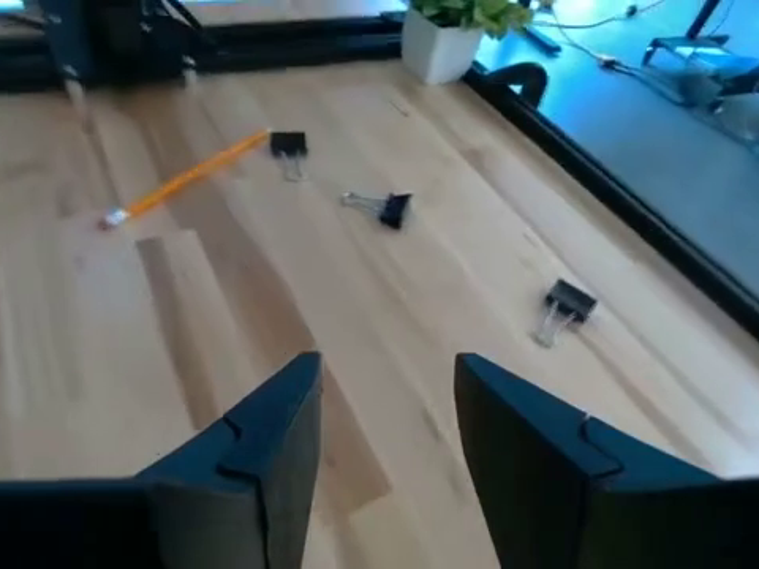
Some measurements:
(1) Quick one: is the orange pencil at <182, 177> leftward of the tool tip?
Solution: yes
(2) How far forward is the orange pencil at <182, 177>, measured from the fingertips along where the gripper points? Roughly is fine.
Solution: approx. 33 cm
